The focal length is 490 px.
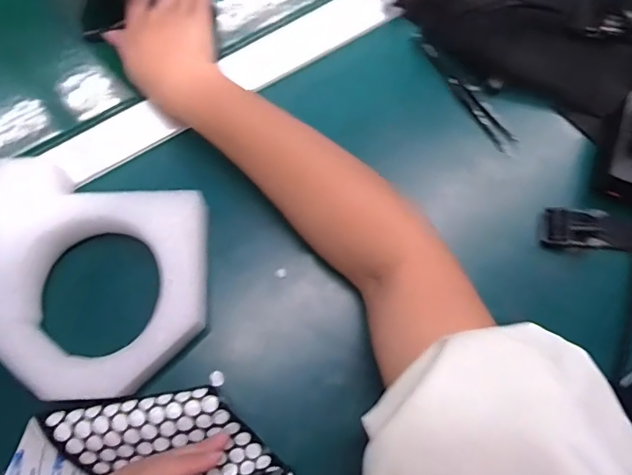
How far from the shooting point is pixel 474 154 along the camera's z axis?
44.6 centimetres

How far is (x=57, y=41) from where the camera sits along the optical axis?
2.498ft

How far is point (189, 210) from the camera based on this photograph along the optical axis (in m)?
0.341

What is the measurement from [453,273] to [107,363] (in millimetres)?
230

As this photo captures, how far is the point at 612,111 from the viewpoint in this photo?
409mm

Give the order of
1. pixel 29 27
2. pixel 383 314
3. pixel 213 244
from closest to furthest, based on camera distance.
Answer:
pixel 383 314
pixel 213 244
pixel 29 27

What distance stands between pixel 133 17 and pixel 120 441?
0.327m

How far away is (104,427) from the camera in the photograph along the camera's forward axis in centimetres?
31.2

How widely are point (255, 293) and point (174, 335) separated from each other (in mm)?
72

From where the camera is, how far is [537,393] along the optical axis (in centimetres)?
20.9

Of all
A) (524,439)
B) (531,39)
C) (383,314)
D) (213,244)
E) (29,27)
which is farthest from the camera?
(29,27)

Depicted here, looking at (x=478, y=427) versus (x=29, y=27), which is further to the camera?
(x=29, y=27)

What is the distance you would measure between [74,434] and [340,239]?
214mm

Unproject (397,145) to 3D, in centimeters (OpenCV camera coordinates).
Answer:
(7.7, -8.7, 46.9)

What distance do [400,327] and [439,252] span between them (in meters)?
0.052

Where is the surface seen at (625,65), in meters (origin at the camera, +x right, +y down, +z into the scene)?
(0.251, -0.140, 0.404)

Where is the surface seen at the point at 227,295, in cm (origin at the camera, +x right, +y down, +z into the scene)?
(-6.8, 4.5, 36.9)

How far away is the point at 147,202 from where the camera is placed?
1.122 feet

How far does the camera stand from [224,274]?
373 millimetres

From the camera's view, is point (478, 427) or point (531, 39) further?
point (531, 39)

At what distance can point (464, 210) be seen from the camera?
45.4cm

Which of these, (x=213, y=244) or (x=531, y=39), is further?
(x=531, y=39)

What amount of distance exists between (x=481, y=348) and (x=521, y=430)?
0.132ft
